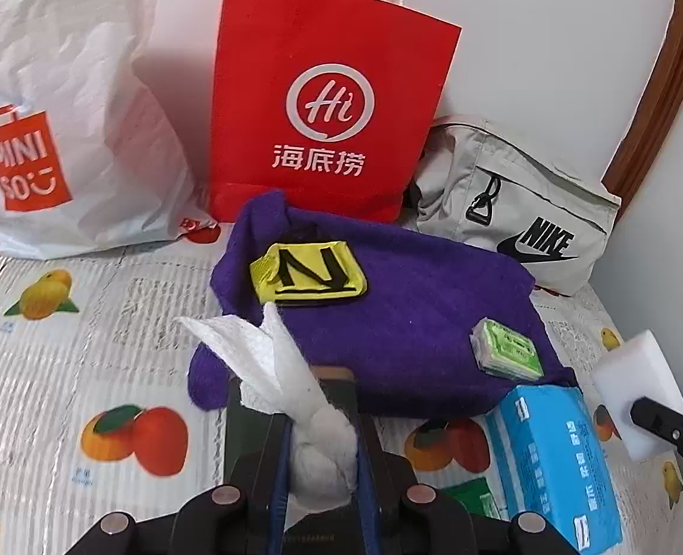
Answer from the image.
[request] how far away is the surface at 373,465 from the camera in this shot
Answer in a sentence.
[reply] The depth is 8.2 centimeters.
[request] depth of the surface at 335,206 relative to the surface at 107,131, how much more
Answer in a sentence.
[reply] It's 19.0 centimeters farther away.
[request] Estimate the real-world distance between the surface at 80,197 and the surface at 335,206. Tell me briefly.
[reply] 26.9 centimeters or so.
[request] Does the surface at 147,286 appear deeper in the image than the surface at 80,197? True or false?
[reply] True
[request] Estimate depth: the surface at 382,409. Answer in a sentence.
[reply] The surface at 382,409 sits about 26.4 centimeters away.
